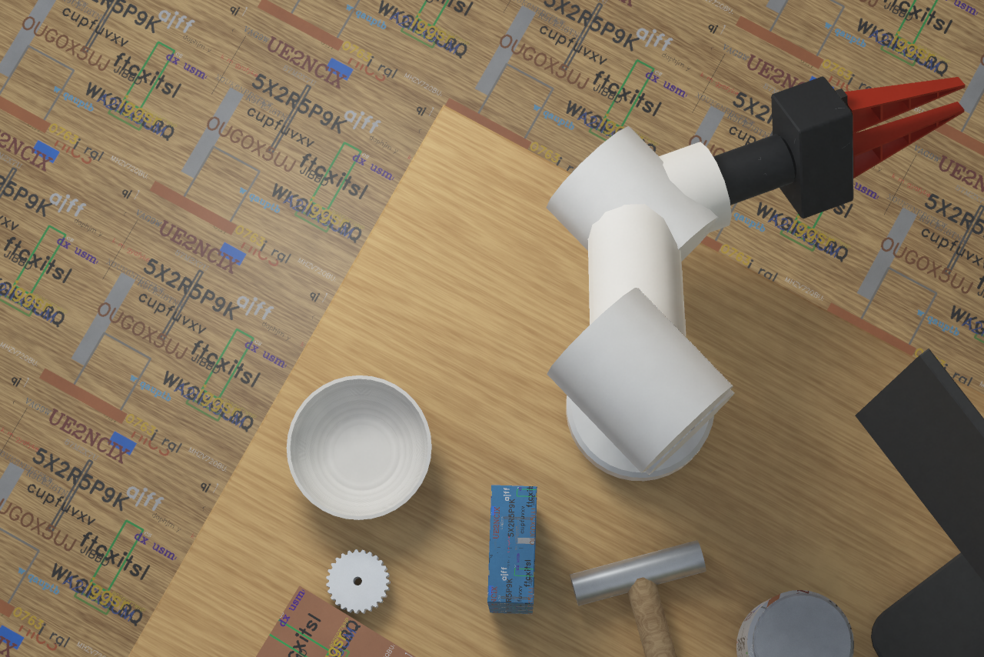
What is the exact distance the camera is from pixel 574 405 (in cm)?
201.2

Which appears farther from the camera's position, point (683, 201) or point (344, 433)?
point (344, 433)

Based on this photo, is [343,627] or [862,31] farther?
[862,31]

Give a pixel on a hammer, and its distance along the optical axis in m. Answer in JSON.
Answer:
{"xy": [642, 589], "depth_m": 1.996}

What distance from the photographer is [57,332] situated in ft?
8.93

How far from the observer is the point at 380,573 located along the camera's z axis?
6.582 feet

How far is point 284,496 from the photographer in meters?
2.04

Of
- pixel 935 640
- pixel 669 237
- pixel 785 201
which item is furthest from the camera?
pixel 785 201

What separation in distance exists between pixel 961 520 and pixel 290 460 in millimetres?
555

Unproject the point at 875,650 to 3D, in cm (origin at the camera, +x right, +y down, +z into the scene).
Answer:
(31.8, 26.7, 200.7)

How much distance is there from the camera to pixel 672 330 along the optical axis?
178.5 cm

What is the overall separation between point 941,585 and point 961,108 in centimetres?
39.6

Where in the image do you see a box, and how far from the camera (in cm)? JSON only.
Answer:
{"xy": [512, 549], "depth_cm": 185.9}

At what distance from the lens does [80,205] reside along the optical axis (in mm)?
2746

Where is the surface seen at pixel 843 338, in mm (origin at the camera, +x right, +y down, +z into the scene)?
(299, 9, 2054)

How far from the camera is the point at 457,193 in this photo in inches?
81.82

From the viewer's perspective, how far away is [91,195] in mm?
2748

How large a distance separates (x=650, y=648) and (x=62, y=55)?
1157mm

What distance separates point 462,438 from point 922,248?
873mm
